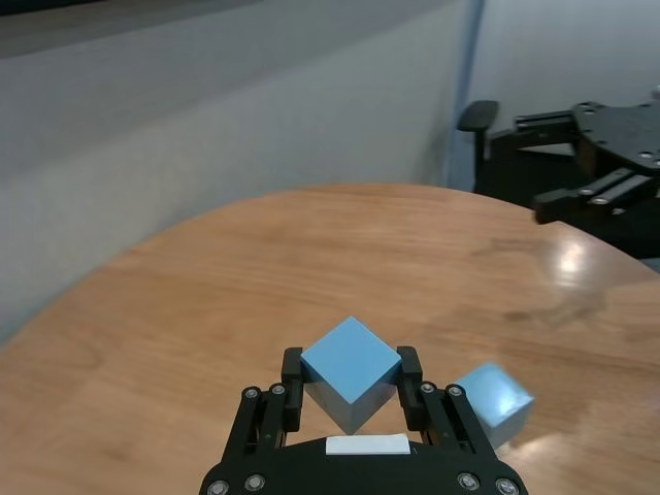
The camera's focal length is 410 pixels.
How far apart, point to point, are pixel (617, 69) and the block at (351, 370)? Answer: I'd say 129.3 centimeters.
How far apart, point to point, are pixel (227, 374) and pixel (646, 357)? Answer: I'd say 30.6 centimeters.
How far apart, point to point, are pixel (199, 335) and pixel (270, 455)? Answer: I'd say 25.7 centimeters.
